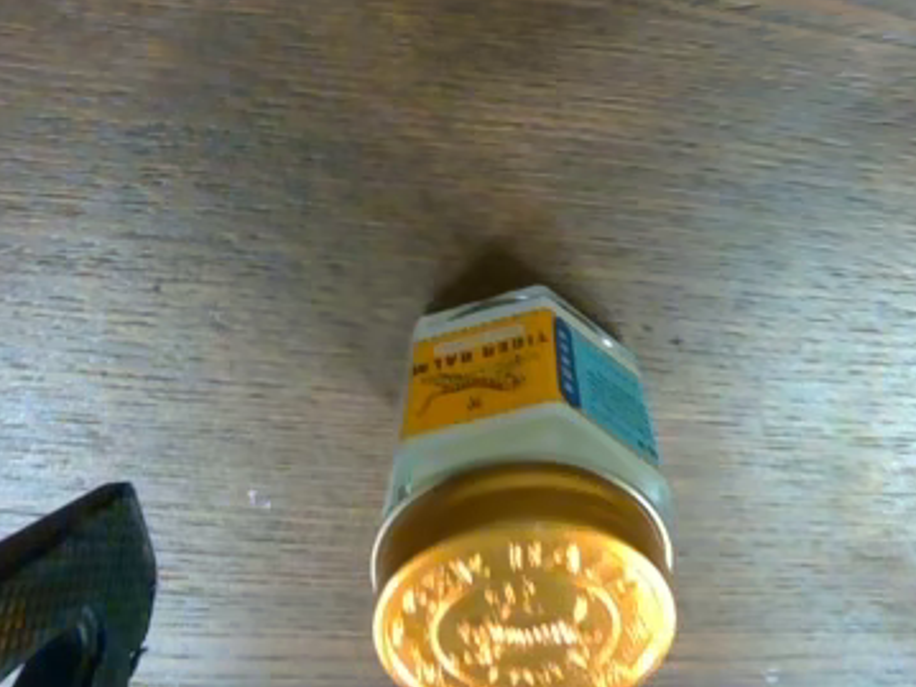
<question>How far off is the container seen at column 524, row 558 from whoever took this picture?
A: 5.3cm
B: 9.8cm</question>
<answer>B</answer>
<question>sideways offset the container seen at column 524, row 558 vs gripper</question>
<answer>left: 0.3cm</answer>
